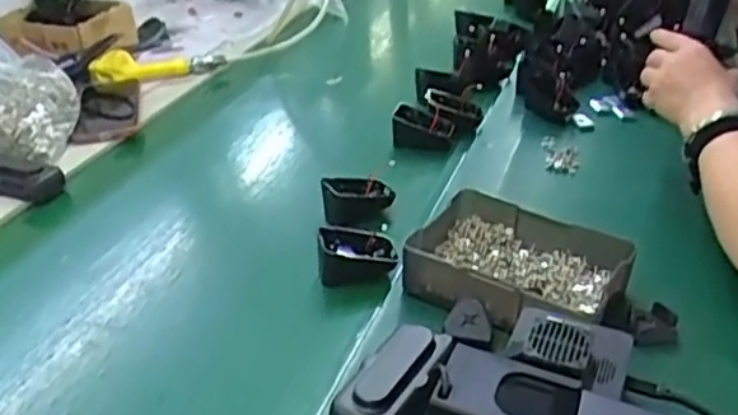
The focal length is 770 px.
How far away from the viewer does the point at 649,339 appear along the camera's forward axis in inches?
23.26

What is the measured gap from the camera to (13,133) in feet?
2.805

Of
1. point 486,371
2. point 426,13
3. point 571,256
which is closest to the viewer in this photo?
point 486,371

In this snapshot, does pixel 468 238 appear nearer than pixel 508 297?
No

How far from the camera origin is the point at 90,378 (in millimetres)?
563

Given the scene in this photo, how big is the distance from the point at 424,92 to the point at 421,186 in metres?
0.119

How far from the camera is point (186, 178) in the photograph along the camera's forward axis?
3.468 ft

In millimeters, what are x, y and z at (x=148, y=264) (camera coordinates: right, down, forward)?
(-199, 51, 693)

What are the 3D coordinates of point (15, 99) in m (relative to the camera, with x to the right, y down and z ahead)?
(-0.412, -0.126, 0.898)

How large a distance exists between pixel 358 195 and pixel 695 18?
381 mm

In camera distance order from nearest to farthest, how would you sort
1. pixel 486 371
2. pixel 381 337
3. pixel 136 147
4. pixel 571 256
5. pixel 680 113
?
pixel 486 371
pixel 381 337
pixel 571 256
pixel 680 113
pixel 136 147

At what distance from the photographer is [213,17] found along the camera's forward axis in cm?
136.1

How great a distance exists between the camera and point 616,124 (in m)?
0.952

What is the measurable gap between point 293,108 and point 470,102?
0.939ft

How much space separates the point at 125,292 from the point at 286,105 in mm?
498

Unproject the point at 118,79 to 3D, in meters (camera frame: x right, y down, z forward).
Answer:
(-0.343, -0.176, 1.056)

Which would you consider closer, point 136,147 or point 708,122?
point 708,122

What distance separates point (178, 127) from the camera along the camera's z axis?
102.5 cm

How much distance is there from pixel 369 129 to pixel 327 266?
26.2 centimetres

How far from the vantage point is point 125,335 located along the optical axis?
0.602m

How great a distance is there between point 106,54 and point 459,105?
50.3cm

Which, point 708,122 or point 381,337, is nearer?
point 381,337

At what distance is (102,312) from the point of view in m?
0.632
